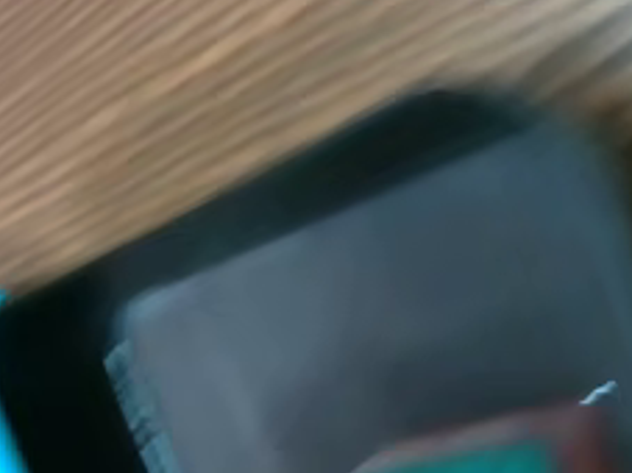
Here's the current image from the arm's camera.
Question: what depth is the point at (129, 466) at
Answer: About 27.2cm

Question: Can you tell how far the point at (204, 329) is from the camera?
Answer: About 25.1cm

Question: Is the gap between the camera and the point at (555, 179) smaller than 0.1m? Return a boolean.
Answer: False

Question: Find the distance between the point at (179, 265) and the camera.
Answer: About 24.6cm

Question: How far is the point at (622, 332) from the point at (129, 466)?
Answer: About 16.0cm

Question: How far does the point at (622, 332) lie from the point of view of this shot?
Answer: About 17.2cm

